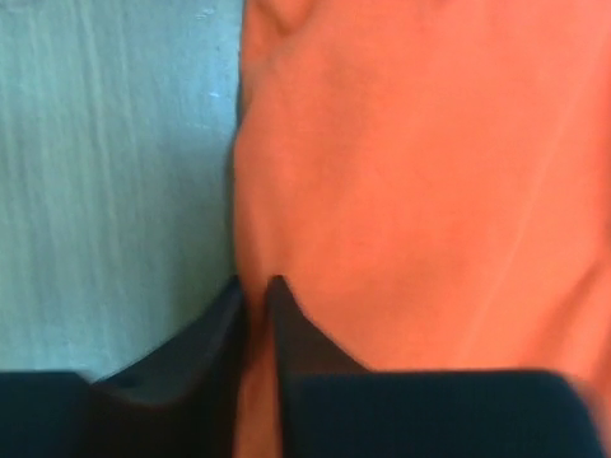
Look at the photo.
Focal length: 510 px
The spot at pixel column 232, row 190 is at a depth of 0.141m.
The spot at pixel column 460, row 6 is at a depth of 0.142m.
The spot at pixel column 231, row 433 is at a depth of 0.106m.
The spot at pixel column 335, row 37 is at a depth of 0.135m.
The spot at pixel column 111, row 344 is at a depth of 0.139m.
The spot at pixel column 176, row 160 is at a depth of 0.137m.
